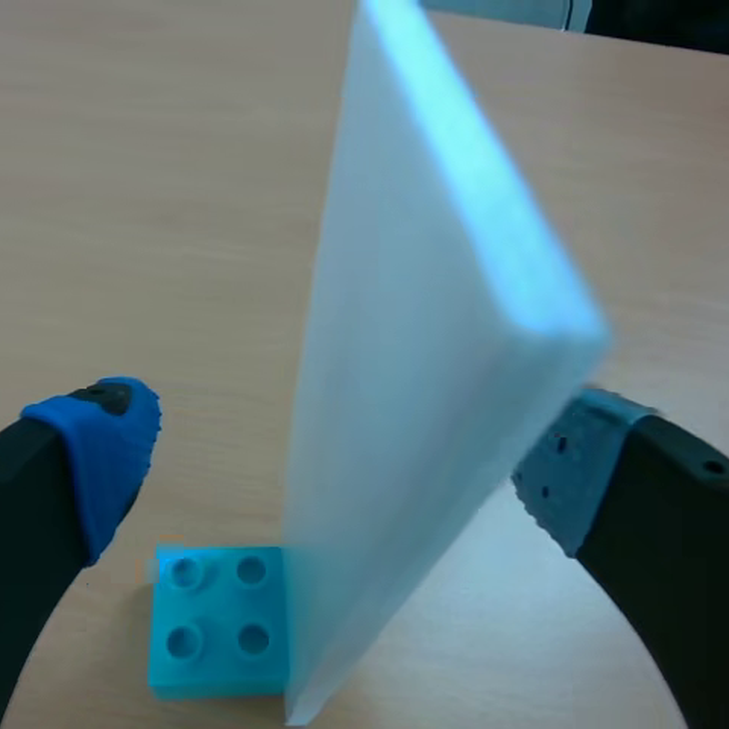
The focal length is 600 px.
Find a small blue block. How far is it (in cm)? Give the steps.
Pixel: (217, 637)
Opposite edges: (218, 549), (218, 696)
Apparent size = 696 - 549 = 147 px
Real size ≈ 3.4 cm
Distance from the camera = focal length * real size / apparent size = 600 * 3.4 / 147 = 13.9 cm
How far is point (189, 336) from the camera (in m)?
0.219
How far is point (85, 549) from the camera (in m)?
0.105
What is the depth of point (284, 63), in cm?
34.8
